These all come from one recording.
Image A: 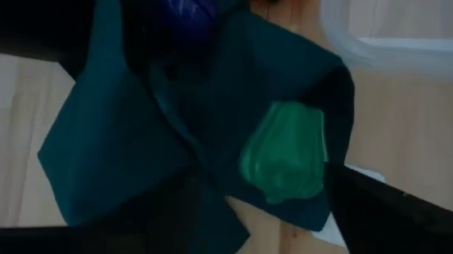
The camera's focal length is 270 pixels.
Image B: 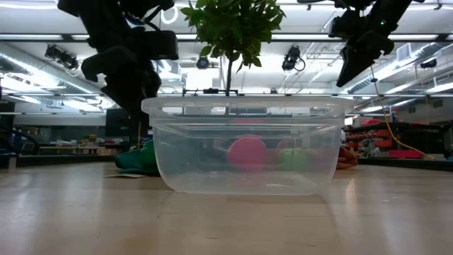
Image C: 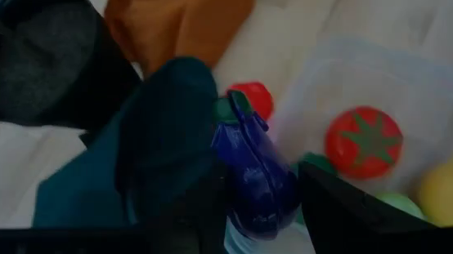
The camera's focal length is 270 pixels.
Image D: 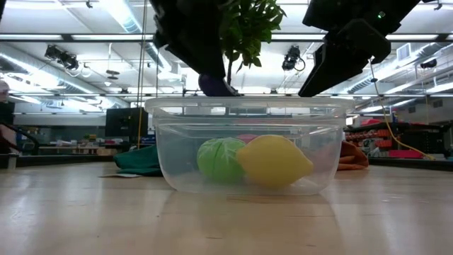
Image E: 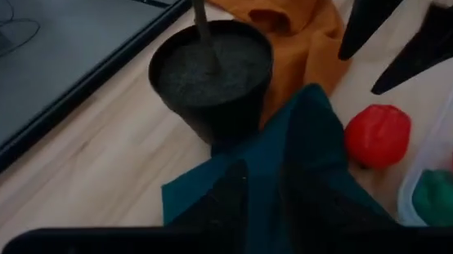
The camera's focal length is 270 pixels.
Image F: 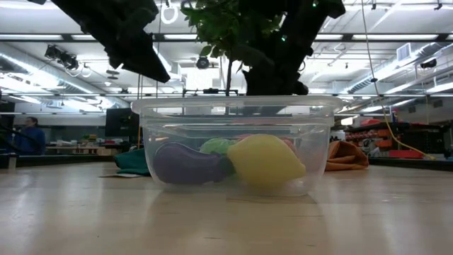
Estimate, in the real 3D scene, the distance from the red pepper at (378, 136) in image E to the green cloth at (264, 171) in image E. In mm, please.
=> 113 mm
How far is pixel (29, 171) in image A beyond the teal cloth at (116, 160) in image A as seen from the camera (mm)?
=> 74 mm
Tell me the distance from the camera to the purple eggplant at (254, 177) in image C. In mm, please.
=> 93 mm
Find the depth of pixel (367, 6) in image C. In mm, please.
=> 256 mm
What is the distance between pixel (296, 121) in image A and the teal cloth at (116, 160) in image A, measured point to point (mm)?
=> 99 mm
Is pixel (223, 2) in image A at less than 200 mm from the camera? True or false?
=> True
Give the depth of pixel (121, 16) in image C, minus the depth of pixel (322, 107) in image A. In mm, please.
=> 142 mm
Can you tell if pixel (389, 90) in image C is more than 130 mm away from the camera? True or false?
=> True
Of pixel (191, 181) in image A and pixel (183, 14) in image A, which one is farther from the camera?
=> Pixel (183, 14) in image A
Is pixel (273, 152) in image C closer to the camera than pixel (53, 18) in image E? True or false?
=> True
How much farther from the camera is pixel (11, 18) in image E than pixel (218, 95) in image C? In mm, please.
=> 2314 mm
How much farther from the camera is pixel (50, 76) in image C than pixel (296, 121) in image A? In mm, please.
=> 79 mm
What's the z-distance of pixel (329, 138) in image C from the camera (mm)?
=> 188 mm
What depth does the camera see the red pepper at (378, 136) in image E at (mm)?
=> 232 mm
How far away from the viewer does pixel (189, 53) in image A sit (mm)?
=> 165 mm
